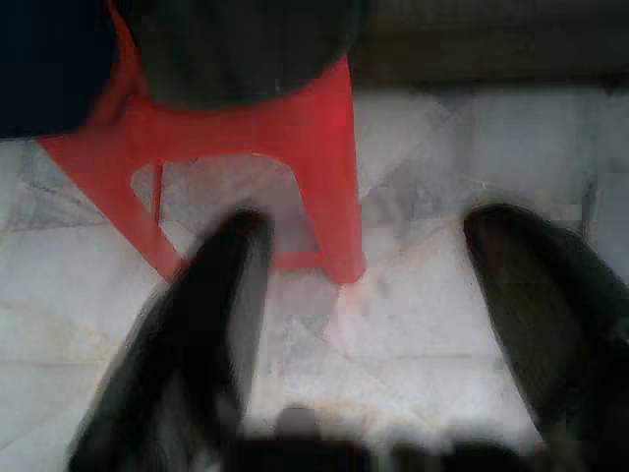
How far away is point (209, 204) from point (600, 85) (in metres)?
0.83

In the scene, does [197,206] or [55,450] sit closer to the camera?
[55,450]

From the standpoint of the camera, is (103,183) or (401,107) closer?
(103,183)

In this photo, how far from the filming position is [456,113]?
0.83 meters

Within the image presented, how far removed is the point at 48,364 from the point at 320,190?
1.988ft

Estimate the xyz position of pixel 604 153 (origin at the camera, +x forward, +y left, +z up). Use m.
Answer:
(0.846, -0.621, 0.155)

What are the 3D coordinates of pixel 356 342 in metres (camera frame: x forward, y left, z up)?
(0.689, -0.072, -0.201)

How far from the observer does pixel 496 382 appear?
2.182ft

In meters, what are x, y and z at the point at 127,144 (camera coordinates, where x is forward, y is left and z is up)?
(0.353, 0.168, 0.074)

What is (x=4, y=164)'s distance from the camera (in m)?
0.85

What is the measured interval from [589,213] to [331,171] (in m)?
0.61

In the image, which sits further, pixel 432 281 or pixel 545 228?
pixel 432 281

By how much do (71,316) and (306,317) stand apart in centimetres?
43.1

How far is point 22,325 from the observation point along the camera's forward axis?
71.5 centimetres

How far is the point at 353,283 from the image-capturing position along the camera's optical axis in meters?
0.73

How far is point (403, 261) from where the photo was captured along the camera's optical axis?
0.75m

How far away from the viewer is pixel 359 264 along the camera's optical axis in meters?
0.61

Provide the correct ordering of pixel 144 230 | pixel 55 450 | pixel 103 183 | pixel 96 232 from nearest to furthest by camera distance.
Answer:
pixel 103 183, pixel 144 230, pixel 55 450, pixel 96 232

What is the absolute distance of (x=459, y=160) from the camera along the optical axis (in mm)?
808

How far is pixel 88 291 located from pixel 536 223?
2.681ft

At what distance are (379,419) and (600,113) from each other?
2.565 ft

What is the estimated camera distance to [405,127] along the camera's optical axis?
2.655 ft

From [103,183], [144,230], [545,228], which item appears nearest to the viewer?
[545,228]
